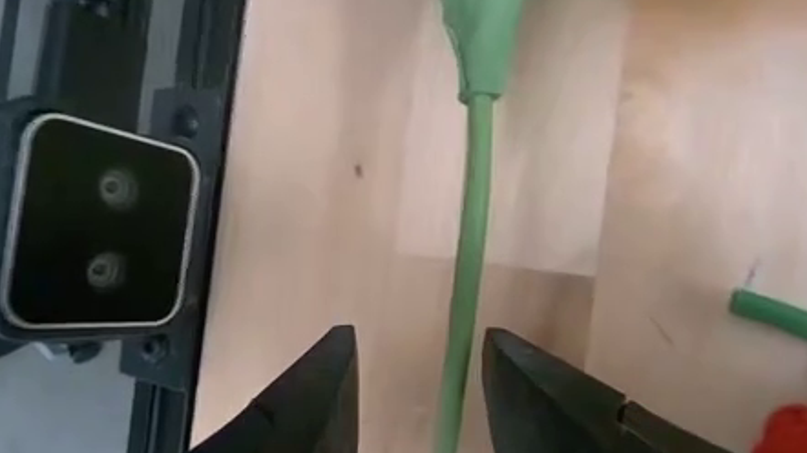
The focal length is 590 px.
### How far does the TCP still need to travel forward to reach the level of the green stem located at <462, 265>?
Close to 1.5 cm.

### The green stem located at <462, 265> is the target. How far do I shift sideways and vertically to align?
0.8 cm right and 1.0 cm up to line up with the green stem located at <462, 265>.

